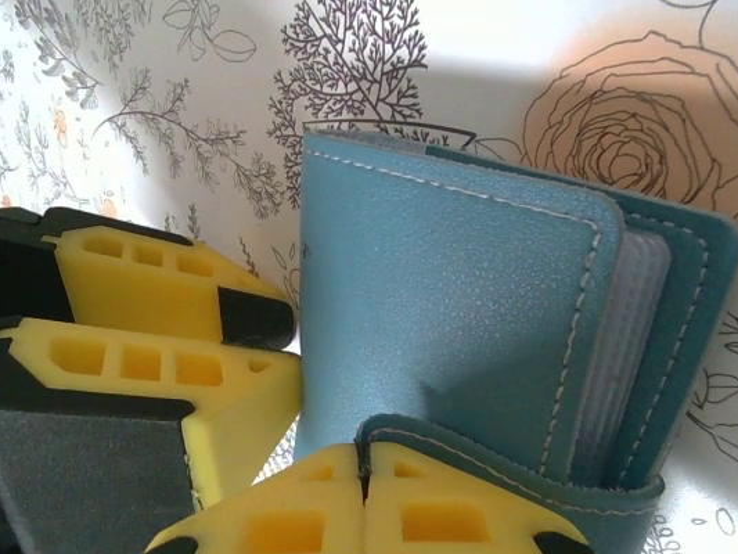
Estimate depth: the surface at (351, 400).
1. 0.207 m
2. 0.112 m
2
Estimate depth: the surface at (605, 272).
1. 0.070 m
2. 0.040 m
1
Estimate depth: the surface at (630, 79).
1. 0.084 m
2. 0.040 m
3. 0.176 m
4. 0.371 m
1
Estimate depth: the surface at (161, 442).
1. 0.099 m
2. 0.055 m
3. 0.180 m
4. 0.030 m
1
Estimate depth: the surface at (576, 334).
1. 0.126 m
2. 0.044 m
3. 0.074 m
3
